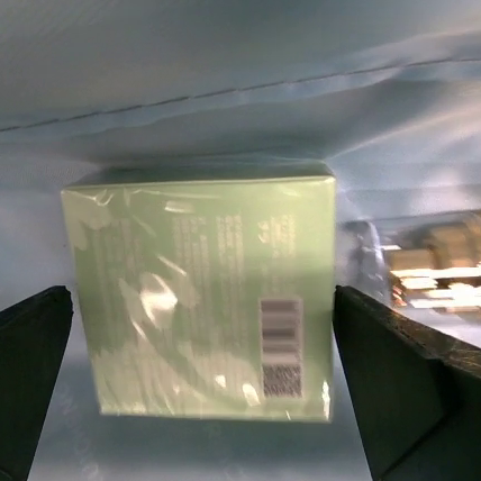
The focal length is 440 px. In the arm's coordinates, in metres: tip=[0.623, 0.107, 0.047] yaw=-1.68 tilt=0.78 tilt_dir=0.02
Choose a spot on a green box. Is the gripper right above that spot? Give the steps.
Green box: at (205, 265)
Spot straight below the gripper: (199, 294)
Error right in the picture ≈ 0.005 m
Error up in the picture ≈ 0.014 m
Picture right, in the arm's axes = (cos(yaw), sin(yaw)) = (cos(-1.68), sin(-1.68)) = (-0.109, -0.994)
Picture up, in the arm's axes = (-sin(yaw), cos(yaw)) = (0.994, -0.109)
Move = error right × picture right + error up × picture up = 0.005 × (-0.109, -0.994) + 0.014 × (0.994, -0.109) = (0.013, -0.006) m
New position = tip + move = (0.623, 0.107) + (0.013, -0.006) = (0.636, 0.101) m
Length of the move = √(0.013² + (-0.006)²) = 0.014 m
Lined up (within 0.02 m)? 0.014 < 0.02, so yes
